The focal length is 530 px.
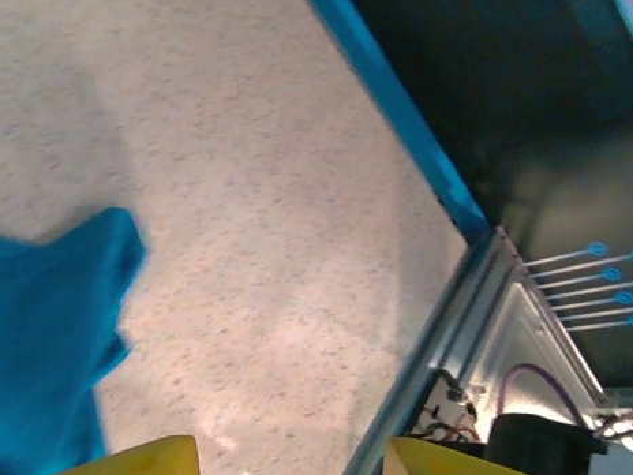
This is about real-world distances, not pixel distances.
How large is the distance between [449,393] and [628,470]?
0.183 meters

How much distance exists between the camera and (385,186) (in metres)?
0.525

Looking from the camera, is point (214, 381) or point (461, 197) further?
point (461, 197)

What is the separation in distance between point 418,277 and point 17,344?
373 millimetres

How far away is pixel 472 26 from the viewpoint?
52.6cm

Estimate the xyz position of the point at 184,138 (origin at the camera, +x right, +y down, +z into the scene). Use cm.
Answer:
(-9.6, -7.2, 38.7)

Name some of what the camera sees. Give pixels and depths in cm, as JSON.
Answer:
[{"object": "speckled beige desk", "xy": [51, 81], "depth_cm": 33.1}]

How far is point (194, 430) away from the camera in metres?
0.334

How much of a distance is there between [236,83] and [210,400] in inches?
9.73

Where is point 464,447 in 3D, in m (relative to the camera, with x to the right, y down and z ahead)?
(0.115, 0.163, 0.411)

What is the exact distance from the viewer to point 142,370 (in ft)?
1.056

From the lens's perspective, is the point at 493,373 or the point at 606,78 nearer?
the point at 606,78

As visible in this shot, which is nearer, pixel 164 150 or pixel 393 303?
pixel 164 150

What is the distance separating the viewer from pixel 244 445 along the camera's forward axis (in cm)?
35.5

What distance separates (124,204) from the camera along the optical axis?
34.2 centimetres

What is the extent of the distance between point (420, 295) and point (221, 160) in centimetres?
23.8

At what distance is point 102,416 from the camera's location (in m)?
0.299

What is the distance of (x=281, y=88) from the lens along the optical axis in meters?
0.464
